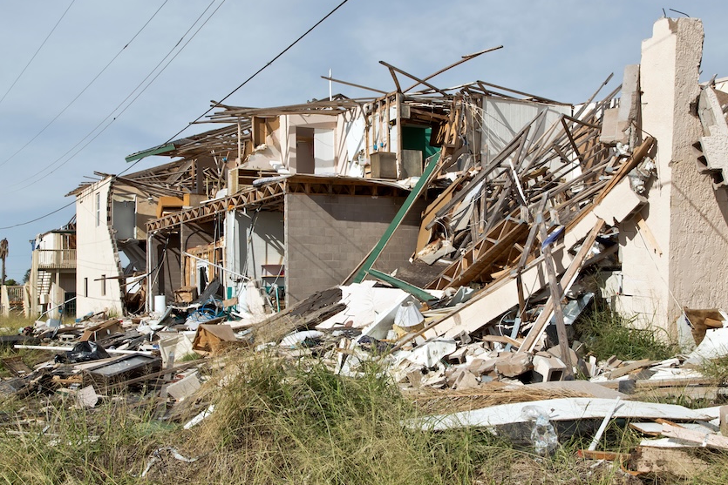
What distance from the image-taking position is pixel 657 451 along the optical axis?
15.7 feet

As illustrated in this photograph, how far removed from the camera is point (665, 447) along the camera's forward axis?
4.83 metres

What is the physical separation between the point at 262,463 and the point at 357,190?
12080 millimetres

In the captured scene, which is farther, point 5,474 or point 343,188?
point 343,188

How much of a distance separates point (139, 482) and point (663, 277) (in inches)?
270

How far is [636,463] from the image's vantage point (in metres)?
4.74

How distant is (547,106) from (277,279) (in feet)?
29.7

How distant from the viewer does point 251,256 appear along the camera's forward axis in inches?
712

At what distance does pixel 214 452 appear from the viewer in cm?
523

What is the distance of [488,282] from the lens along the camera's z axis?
11937 millimetres

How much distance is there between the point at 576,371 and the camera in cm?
752

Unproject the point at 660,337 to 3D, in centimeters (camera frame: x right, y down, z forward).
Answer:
(387, 124, 868)

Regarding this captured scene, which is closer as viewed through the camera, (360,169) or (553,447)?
(553,447)

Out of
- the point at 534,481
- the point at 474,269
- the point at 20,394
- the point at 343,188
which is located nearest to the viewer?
the point at 534,481

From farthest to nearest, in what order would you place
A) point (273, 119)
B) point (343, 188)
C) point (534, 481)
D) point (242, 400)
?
point (273, 119)
point (343, 188)
point (242, 400)
point (534, 481)

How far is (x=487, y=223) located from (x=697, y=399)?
7.01m

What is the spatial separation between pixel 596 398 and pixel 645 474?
3.93ft

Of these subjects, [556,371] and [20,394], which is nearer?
[556,371]

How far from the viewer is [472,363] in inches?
316

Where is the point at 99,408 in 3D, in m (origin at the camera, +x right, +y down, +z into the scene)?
(-2.42, 1.52, 6.30)

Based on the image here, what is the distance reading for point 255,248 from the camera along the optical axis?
1815 cm

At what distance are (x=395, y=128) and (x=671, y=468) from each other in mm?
13576

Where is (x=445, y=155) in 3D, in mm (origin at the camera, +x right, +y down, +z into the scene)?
(2065, -2221, 17039)
